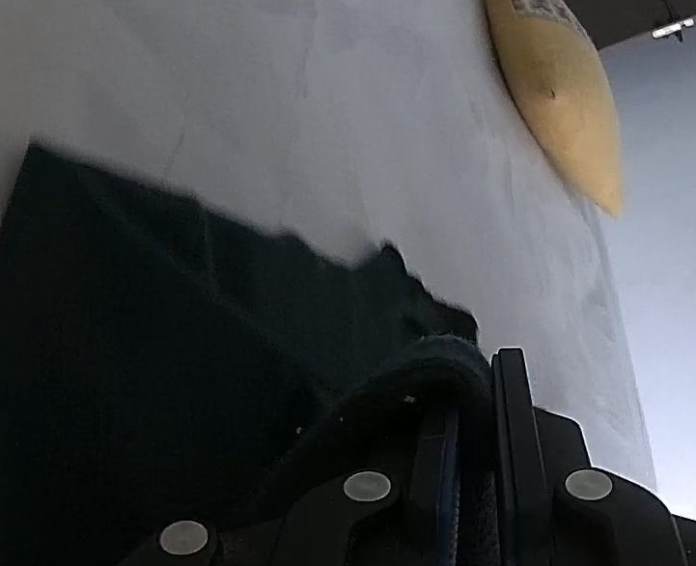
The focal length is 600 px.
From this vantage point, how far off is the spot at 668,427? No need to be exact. That's 1703 mm.
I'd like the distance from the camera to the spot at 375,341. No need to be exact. That's 330 mm.
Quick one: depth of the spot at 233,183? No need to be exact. Estimated at 285 mm.
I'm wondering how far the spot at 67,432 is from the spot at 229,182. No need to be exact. The distance is about 153 mm.
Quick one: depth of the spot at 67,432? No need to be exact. Its depth is about 167 mm.
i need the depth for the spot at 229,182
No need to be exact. Close to 283 mm.
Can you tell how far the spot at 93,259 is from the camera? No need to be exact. Depth: 196 mm.
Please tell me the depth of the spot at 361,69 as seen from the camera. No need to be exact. 447 mm or so.
